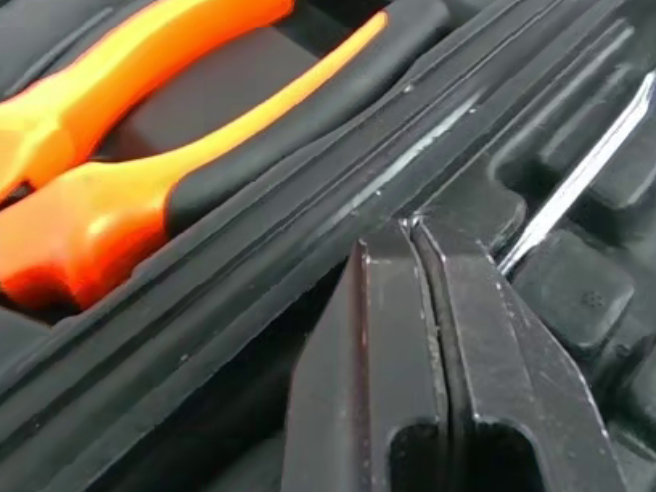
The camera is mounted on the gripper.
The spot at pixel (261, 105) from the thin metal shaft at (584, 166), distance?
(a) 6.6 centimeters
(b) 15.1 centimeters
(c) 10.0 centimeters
a
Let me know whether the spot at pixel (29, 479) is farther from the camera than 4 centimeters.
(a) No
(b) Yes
b
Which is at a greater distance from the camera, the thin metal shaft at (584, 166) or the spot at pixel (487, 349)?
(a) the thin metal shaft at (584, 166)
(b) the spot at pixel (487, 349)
a
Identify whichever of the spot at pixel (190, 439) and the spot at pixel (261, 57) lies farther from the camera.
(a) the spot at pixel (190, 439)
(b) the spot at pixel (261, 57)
b
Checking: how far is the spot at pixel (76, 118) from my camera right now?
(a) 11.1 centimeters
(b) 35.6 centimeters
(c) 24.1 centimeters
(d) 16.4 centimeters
a
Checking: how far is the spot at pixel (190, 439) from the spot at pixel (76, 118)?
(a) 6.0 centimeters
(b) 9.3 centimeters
a
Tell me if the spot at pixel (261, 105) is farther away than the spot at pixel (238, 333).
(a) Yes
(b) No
a
